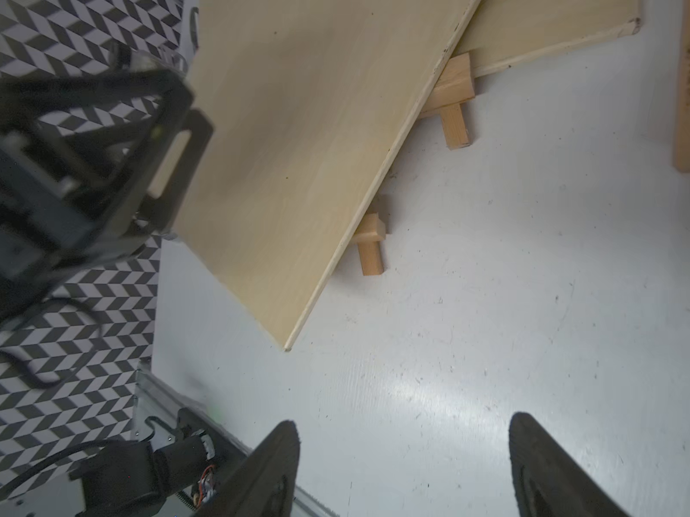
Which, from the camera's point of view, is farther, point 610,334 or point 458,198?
point 458,198

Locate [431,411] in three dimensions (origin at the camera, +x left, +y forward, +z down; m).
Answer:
(-0.078, 0.250, 0.127)

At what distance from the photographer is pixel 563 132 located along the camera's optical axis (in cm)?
20.4

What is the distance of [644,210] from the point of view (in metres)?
0.172

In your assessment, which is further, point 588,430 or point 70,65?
point 70,65

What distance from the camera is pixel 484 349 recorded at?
227 millimetres

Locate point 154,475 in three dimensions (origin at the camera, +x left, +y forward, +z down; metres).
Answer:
(0.224, 0.363, 0.241)

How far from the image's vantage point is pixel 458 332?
0.241 m

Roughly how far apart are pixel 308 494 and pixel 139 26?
761 millimetres

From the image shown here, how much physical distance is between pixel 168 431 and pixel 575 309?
615 millimetres

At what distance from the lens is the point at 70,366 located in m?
0.602

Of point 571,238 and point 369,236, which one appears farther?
point 369,236

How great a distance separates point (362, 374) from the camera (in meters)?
0.296

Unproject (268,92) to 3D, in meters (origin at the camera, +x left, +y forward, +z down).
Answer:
(0.072, 0.291, -0.149)

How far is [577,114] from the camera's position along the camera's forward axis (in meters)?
0.199

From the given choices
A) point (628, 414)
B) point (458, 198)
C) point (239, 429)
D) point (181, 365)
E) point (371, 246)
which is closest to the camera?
point (628, 414)

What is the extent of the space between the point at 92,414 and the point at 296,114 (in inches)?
28.95

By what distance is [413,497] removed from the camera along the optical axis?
0.837 ft

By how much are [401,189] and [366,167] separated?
0.247 feet

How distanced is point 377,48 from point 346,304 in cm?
21.9

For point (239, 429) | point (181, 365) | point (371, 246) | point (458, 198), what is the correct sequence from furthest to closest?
1. point (181, 365)
2. point (239, 429)
3. point (371, 246)
4. point (458, 198)

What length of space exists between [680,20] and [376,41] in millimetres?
199

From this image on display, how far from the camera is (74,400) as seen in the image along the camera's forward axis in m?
0.618
